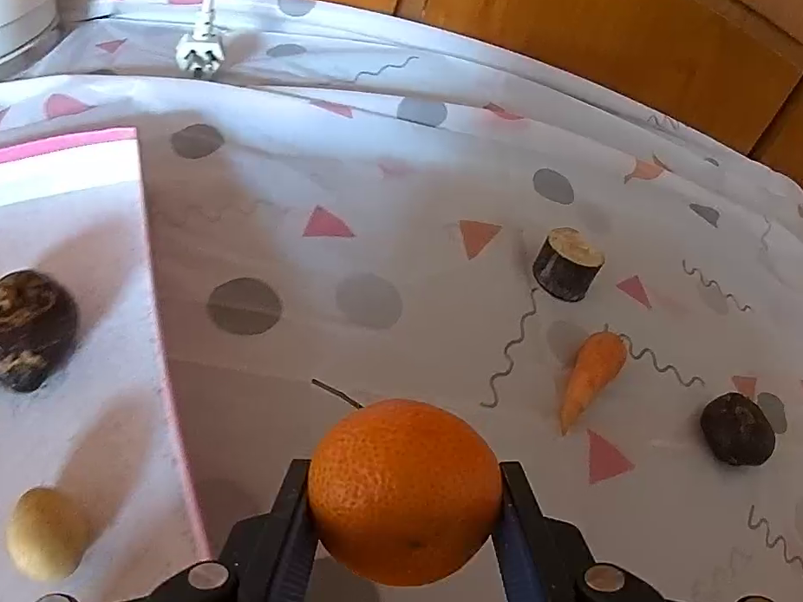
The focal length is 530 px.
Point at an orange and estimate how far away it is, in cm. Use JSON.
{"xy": [405, 491], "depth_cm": 9.1}
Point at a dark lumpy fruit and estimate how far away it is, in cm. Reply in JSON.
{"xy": [19, 327], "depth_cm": 14.9}
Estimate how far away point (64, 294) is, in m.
0.17
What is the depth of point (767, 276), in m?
0.34
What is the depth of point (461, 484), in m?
0.09
